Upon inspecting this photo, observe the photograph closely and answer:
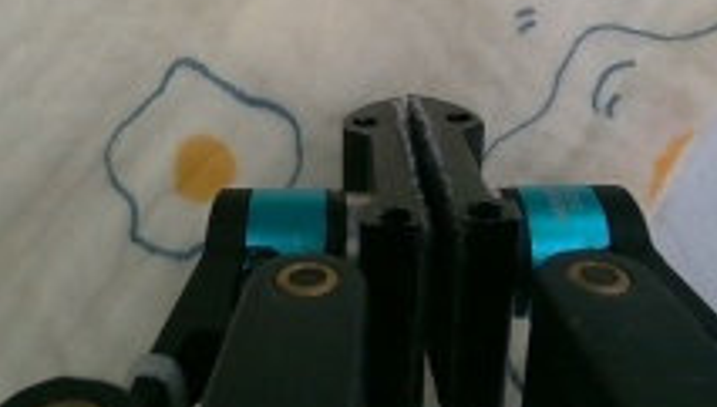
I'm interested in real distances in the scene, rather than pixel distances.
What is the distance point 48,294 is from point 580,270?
67 millimetres

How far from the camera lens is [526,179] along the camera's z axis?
0.10m

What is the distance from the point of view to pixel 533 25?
10.5 centimetres

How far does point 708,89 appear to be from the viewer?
0.12 meters

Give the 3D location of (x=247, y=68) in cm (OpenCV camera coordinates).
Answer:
(-1.7, -2.0, 10.7)

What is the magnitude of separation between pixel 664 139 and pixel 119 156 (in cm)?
8.3

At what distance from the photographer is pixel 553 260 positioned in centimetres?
7.4

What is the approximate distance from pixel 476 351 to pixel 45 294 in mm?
56

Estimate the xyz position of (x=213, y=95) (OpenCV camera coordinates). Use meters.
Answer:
(-0.021, -0.016, 0.105)

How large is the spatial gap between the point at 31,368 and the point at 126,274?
1.6 cm

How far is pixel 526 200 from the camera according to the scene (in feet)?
0.27

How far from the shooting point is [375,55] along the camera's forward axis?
10.7 centimetres

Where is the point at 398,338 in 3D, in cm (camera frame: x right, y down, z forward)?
(0.4, 1.4, 7.9)

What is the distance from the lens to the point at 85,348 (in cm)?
9.5

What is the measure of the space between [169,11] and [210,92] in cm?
1.6

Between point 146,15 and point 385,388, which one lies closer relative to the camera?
point 385,388

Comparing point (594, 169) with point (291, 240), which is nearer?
point (291, 240)

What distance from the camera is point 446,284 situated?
0.259ft

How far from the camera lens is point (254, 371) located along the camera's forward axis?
5.9 cm

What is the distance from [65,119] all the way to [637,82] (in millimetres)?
89

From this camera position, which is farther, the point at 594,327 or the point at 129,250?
the point at 129,250
